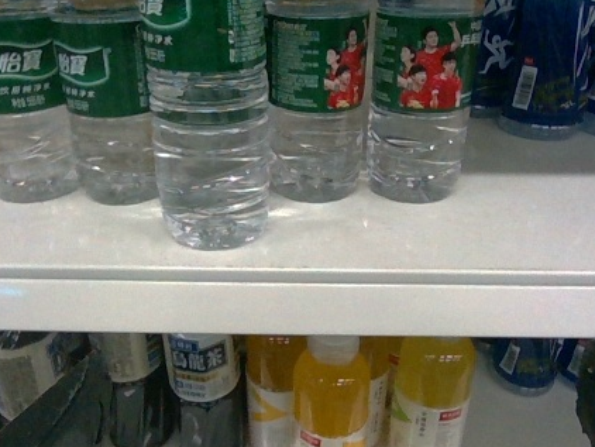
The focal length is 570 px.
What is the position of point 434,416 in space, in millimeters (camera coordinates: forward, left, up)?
(474, -116, -164)

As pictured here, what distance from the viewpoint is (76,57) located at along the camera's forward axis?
1.054 ft

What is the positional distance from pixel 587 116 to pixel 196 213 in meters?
0.375

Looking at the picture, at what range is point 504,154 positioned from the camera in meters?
0.462

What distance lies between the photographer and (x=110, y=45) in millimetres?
319

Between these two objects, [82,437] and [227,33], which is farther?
[227,33]

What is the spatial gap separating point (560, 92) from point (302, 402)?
331mm

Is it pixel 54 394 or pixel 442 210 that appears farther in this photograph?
pixel 442 210

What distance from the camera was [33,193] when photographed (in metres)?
0.370

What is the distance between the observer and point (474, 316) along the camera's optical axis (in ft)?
0.986

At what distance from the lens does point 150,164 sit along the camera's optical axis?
1.190ft

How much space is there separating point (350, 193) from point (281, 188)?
47 millimetres

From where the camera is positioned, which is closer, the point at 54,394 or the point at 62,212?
the point at 54,394

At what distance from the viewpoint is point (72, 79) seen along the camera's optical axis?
33.0cm

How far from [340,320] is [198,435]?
26.8 centimetres

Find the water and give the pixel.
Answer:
(203, 72)

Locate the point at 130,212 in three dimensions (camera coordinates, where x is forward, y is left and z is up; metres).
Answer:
(0.362, 0.108, 0.007)

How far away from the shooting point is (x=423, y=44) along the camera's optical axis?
32.4 cm
